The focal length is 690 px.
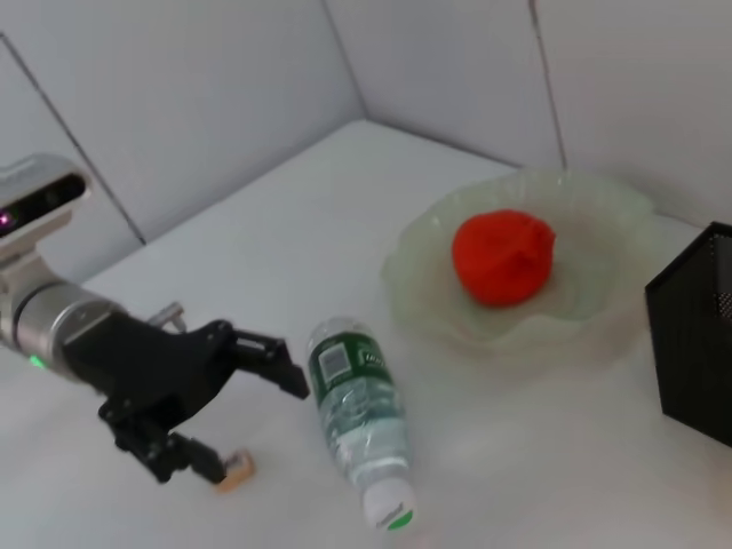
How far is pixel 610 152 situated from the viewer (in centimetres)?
61.5

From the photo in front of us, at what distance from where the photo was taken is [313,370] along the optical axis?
1.683 feet

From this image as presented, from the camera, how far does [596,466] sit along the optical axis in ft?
1.442

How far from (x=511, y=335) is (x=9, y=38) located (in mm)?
615

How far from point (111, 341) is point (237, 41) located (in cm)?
54.6

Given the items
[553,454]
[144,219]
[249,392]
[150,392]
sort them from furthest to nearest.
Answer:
[144,219] → [249,392] → [553,454] → [150,392]

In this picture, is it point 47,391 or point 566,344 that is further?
point 47,391

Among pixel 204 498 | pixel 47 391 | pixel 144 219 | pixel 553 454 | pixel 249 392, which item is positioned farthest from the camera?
pixel 144 219

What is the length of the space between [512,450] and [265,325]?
288 mm

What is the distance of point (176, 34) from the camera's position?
82.1 cm

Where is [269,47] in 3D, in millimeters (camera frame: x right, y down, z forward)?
(-133, -291, 886)

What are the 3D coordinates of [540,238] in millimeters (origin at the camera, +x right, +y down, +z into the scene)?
(130, -29, 540)

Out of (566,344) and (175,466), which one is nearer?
(175,466)

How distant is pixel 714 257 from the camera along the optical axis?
42.3cm

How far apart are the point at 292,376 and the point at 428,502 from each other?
0.415 feet

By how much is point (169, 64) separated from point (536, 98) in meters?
0.444

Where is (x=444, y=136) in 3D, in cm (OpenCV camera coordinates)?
(8.5, -16.9, 83.7)

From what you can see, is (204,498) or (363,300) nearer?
(204,498)

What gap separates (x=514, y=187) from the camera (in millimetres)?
622

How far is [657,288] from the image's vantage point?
1.281 ft

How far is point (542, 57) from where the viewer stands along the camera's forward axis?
1.990 feet

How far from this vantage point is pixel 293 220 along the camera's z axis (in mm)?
813

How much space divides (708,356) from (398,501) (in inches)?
7.65
